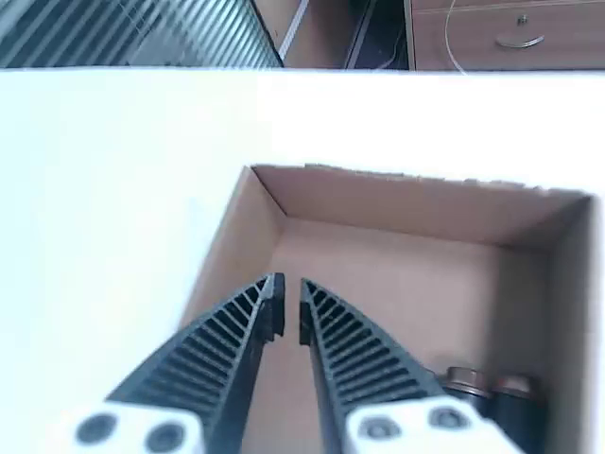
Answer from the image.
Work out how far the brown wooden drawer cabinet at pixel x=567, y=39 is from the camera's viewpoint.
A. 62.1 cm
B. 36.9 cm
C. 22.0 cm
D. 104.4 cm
D

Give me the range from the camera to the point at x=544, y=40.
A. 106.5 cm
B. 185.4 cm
A

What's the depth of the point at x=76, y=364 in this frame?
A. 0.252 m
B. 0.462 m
A

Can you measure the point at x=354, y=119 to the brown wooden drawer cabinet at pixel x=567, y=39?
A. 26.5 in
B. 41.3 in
B

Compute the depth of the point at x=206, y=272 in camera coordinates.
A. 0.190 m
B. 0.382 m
A

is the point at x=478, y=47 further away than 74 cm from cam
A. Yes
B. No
A

